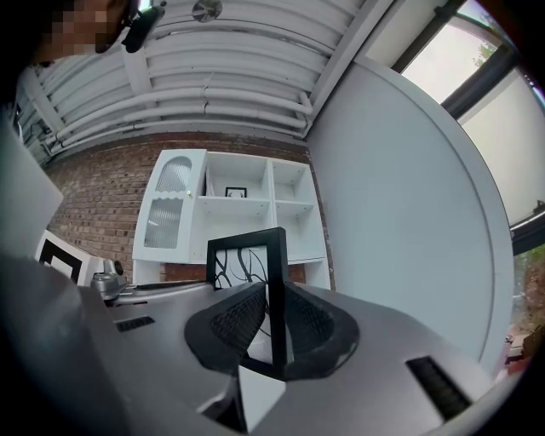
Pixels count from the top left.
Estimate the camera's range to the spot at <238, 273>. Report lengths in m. 0.134m, roughly.
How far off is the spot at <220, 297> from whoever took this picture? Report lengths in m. Approximately 0.072m.
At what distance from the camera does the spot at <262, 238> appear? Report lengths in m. That's 0.132m.
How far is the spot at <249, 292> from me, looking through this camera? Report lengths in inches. Looks like 3.4in.
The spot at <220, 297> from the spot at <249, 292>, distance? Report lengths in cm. Best guess: 2.1cm.
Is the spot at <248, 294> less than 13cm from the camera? yes
